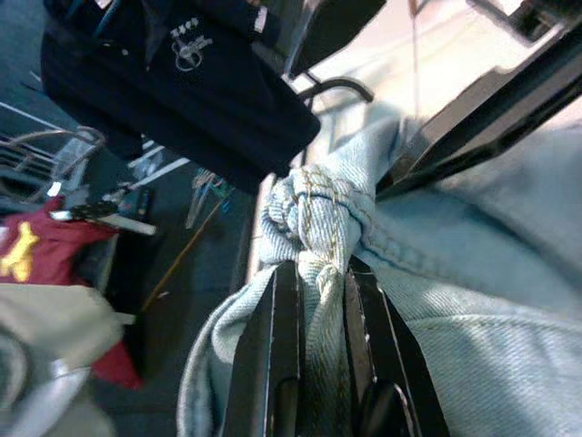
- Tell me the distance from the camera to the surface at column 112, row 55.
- roughly 664 millimeters
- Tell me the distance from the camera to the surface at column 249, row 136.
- roughly 831 millimeters
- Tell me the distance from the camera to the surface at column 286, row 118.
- roughly 829 millimeters
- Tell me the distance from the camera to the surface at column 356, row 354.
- roughly 75 millimeters
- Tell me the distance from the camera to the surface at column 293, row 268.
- roughly 96 millimeters
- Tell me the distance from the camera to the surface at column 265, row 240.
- roughly 120 millimeters
